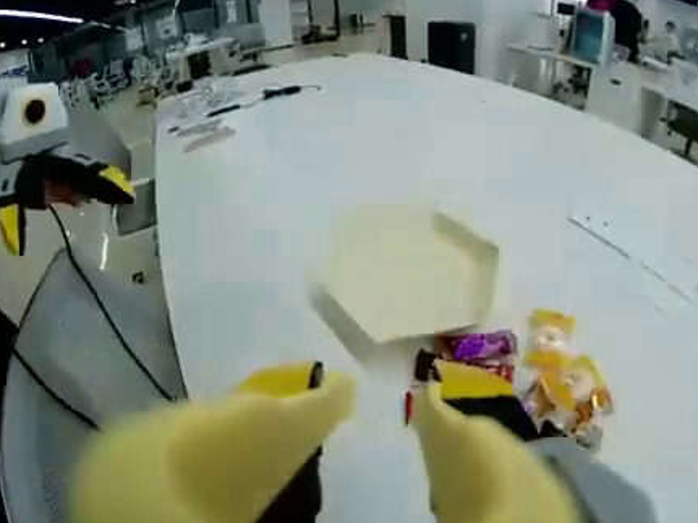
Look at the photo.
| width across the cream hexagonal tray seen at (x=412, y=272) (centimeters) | 19.4 |
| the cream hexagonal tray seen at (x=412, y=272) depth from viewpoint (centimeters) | 40.4 |
